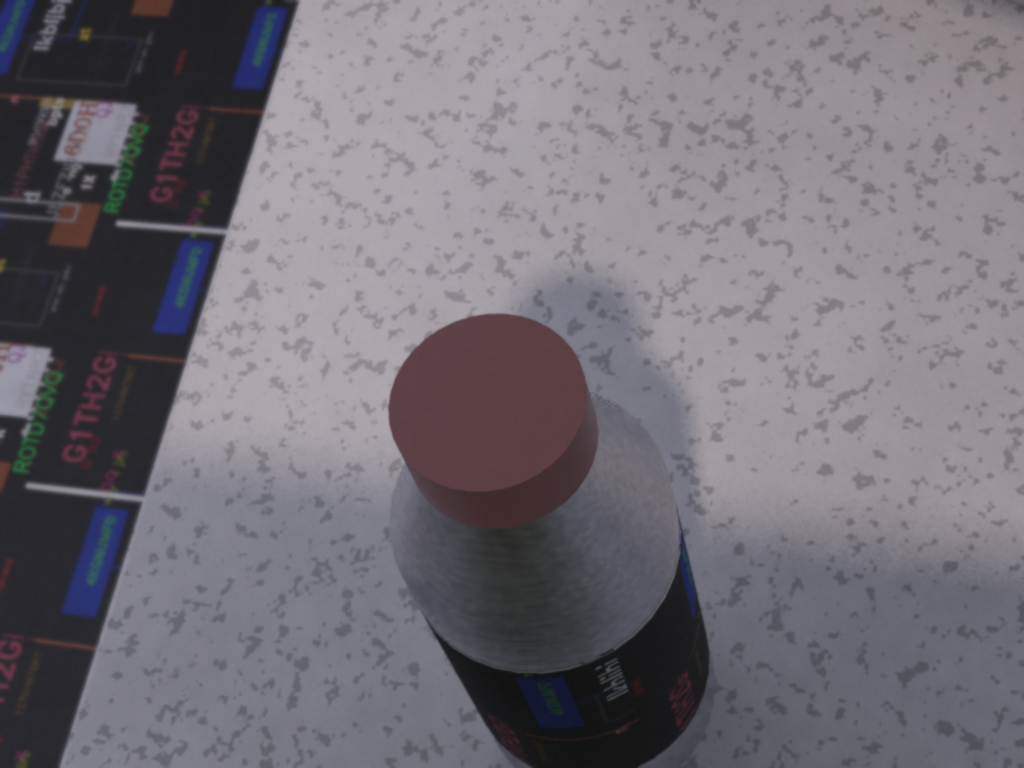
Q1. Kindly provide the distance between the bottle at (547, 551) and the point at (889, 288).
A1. It comes to 6.3 inches.

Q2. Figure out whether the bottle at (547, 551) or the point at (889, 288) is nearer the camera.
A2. The bottle at (547, 551), by the look of it.

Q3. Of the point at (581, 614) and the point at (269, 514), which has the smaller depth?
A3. the point at (581, 614)

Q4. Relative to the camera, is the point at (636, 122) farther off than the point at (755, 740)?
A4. Yes

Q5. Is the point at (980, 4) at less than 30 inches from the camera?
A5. Yes

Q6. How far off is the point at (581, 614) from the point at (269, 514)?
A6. 5.4 inches or so.

